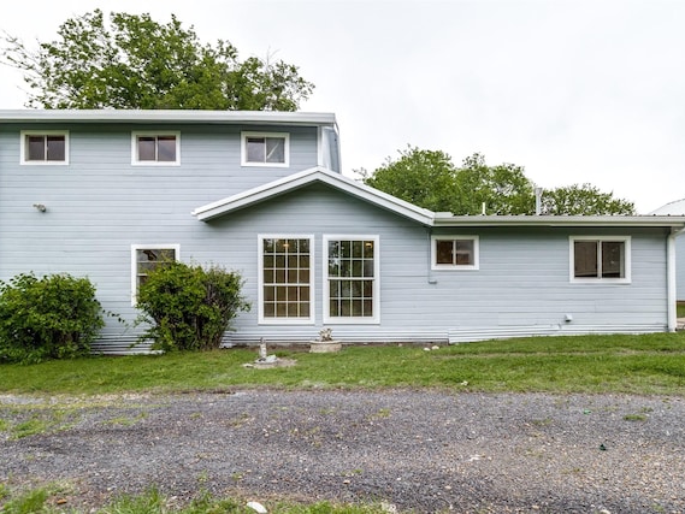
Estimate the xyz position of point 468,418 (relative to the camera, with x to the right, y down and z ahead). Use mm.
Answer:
(1263, 1609, 3655)

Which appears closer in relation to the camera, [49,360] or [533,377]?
[533,377]

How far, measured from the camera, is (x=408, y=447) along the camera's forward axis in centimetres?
303

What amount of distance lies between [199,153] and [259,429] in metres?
7.05

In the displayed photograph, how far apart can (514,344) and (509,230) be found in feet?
8.71

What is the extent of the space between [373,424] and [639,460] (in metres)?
2.10

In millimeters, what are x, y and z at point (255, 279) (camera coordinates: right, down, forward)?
(-1928, 513, 8347)

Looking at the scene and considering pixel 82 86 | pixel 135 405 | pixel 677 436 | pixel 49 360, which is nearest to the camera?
pixel 677 436

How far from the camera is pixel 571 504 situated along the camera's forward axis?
216cm

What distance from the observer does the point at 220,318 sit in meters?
7.70

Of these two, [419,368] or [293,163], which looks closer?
[419,368]

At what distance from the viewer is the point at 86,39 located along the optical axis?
1740 cm

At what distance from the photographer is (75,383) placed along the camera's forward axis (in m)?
5.45

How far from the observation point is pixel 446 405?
4067 mm

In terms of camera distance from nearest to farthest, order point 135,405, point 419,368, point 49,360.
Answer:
point 135,405, point 419,368, point 49,360

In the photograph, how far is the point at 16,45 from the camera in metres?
15.9

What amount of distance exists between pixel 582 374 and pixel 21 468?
606 centimetres

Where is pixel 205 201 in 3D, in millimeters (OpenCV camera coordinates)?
(-3147, -1272, 8628)

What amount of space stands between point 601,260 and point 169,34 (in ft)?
68.2

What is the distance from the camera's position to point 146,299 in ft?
23.7

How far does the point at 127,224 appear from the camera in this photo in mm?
8534

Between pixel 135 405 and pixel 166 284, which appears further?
pixel 166 284

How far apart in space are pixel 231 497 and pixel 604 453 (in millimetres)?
2777
